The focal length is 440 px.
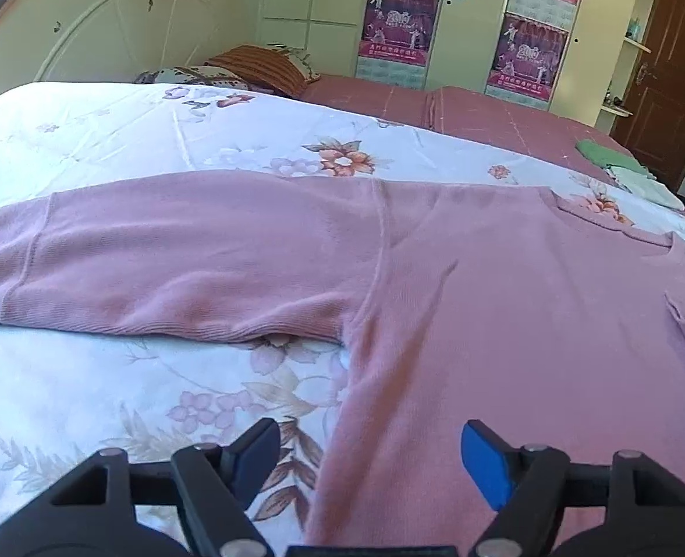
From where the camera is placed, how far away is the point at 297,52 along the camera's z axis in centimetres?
211.1

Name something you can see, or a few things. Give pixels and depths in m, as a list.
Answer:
- flowered bedsheet (93, 128): 0.406 m

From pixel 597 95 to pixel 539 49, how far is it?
1.528 ft

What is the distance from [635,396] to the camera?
0.711 ft

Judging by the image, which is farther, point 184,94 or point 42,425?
point 184,94

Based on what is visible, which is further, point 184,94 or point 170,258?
point 184,94

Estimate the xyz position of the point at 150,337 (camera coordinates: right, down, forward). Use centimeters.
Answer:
(-10.5, 3.0, 22.0)

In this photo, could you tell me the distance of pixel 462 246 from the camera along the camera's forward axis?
0.313 meters

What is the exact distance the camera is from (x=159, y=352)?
8.37 inches

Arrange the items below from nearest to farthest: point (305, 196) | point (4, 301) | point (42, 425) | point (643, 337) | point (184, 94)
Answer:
point (42, 425) → point (4, 301) → point (643, 337) → point (305, 196) → point (184, 94)

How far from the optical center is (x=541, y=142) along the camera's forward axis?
4.521 feet

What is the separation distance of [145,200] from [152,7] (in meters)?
1.225

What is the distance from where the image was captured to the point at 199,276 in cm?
25.6

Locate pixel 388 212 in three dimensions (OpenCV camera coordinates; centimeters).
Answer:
(3.5, -5.1, 33.1)

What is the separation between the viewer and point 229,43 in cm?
176.1

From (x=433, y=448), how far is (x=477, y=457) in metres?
0.075

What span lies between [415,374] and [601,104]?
2681mm

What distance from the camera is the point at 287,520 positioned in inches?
6.07
